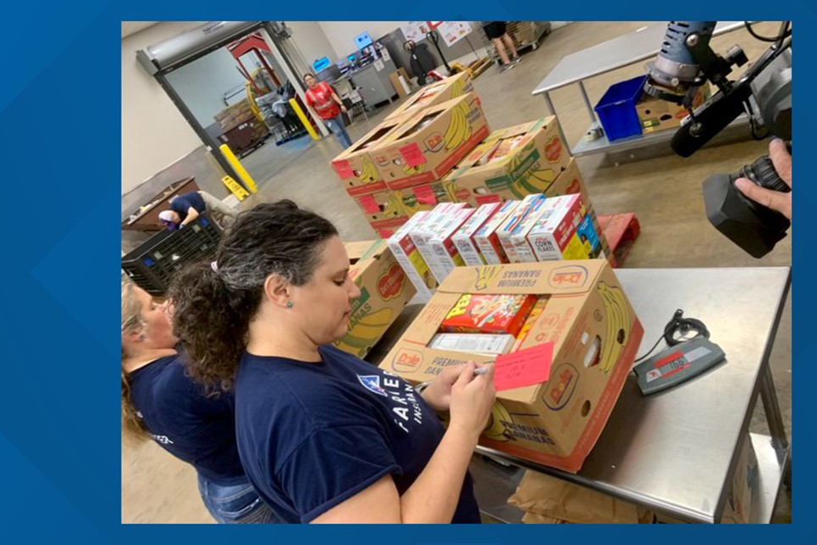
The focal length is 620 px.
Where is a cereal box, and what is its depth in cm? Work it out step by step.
Location: (489, 313)
Endpoints: (440, 323), (532, 308)
Span in pixels = sqrt((532 - 440)**2 + (323 - 308)**2) = 93 px
Actual span ~ 21.8 cm
Distance = focal length * actual span / span in pixels = 620 * 21.8 / 93 = 145.3 cm
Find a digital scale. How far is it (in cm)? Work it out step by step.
Location: (677, 365)
Endpoints: (638, 381), (721, 349)
Span in pixels = sqrt((721 - 638)**2 + (381 - 349)**2) = 89 px
Actual span ~ 19.9 cm
Distance = focal length * actual span / span in pixels = 620 * 19.9 / 89 = 138.6 cm
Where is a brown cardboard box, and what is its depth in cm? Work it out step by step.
Location: (574, 365)
Endpoints: (413, 322), (626, 377)
Span in pixels = sqrt((626 - 413)**2 + (377 - 322)**2) = 220 px
Actual span ~ 46.8 cm
Distance = focal length * actual span / span in pixels = 620 * 46.8 / 220 = 131.9 cm
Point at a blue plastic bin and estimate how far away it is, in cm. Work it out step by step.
Location: (621, 109)
Endpoints: (610, 139), (630, 80)
Span in pixels = sqrt((630 - 610)**2 + (139 - 80)**2) = 62 px
Actual span ~ 32.4 cm
Distance = focal length * actual span / span in pixels = 620 * 32.4 / 62 = 324.0 cm
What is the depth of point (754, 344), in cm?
135.1
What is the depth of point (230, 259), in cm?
114.2
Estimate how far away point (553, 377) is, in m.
1.21
